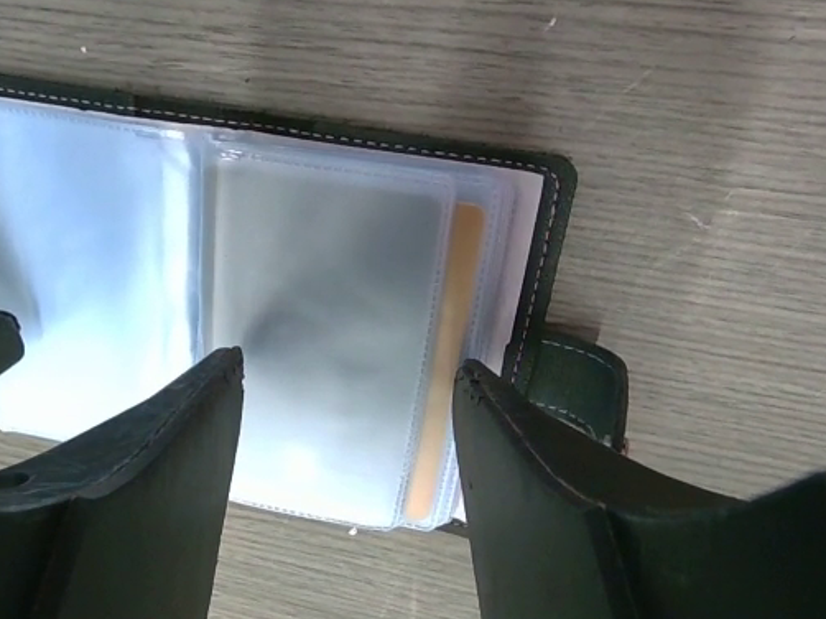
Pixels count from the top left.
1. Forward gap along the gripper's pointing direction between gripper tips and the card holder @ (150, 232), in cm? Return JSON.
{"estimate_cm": 2.8}
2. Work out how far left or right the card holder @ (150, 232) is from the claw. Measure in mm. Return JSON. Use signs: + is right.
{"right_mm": -47}
